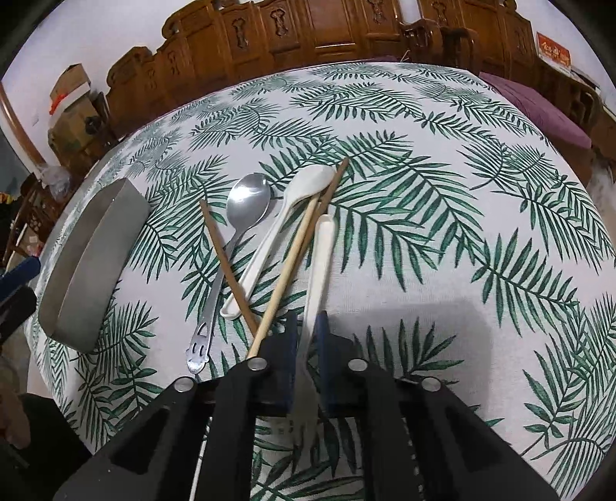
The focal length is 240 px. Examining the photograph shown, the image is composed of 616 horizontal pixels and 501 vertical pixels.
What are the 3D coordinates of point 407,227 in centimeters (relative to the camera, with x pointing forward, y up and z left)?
(15.4, 2.3, -7.0)

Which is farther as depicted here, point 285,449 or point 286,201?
point 286,201

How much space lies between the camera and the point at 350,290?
0.461 feet

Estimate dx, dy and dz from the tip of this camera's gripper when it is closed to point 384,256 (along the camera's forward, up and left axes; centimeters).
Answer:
(1.8, 3.9, -4.9)

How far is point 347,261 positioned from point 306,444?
113mm

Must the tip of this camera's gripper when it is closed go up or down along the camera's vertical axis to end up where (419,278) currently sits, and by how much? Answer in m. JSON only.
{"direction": "up", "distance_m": 0.025}

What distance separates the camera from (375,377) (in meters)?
0.072

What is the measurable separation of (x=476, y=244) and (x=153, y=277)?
10.46 inches

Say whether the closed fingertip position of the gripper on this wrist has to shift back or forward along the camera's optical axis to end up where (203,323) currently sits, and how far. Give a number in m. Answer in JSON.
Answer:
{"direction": "forward", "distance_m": 0.019}

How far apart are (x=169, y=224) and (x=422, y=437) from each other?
26.2 centimetres

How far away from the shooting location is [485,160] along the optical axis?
17.2cm

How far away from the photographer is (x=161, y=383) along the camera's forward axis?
13.1 centimetres

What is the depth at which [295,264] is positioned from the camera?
0.507ft

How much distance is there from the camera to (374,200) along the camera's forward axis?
17.3 cm

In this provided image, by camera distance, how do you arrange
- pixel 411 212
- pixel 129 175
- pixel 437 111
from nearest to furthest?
pixel 411 212
pixel 437 111
pixel 129 175

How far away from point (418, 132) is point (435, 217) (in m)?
0.128

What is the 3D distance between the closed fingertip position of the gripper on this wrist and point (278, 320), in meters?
0.022

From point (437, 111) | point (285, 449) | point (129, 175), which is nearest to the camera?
point (285, 449)

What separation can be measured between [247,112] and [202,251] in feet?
0.954

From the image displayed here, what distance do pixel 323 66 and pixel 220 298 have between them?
59.9cm

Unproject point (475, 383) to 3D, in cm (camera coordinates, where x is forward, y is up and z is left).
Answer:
(9.2, -6.7, -9.3)

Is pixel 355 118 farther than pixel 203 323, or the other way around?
pixel 355 118

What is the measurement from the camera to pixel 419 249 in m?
0.143

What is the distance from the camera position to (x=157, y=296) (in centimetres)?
17.3

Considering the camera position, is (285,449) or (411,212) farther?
(411,212)

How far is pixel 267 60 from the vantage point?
887 millimetres

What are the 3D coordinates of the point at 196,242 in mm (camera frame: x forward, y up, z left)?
(195, 15, 98)
